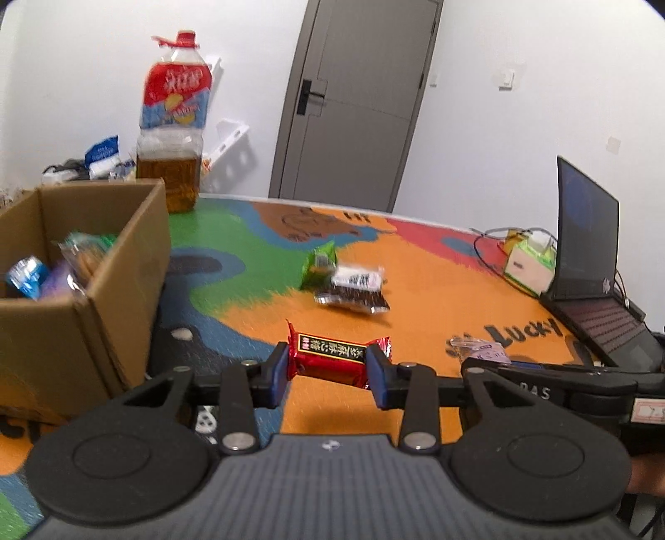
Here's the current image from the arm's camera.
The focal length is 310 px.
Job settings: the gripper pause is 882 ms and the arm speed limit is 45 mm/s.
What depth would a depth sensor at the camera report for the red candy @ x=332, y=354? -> Around 5.8 in.
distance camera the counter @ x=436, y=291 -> Around 15.0 in.
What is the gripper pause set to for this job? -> 882 ms
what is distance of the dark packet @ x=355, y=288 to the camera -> Around 11.4 in.
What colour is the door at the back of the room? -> Grey
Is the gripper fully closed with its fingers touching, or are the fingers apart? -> Apart, holding an item
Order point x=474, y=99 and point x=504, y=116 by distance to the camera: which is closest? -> Point x=504, y=116.
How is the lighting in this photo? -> The scene is evenly and brightly lit, with no harsh glare hiding the objects.
